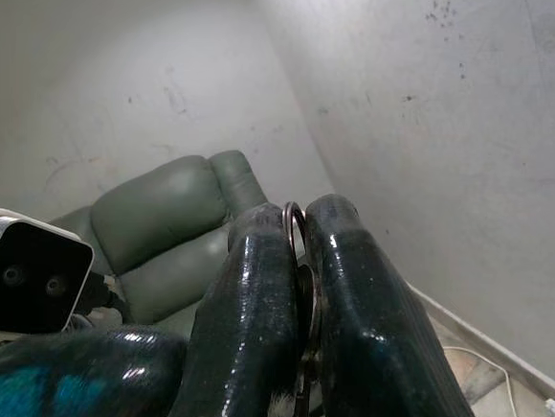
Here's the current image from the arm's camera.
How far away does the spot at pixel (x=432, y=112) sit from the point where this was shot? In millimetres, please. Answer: 884 mm
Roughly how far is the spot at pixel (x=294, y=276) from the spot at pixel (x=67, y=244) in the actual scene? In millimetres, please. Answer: 140 mm
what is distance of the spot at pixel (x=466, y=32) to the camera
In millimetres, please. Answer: 682 mm
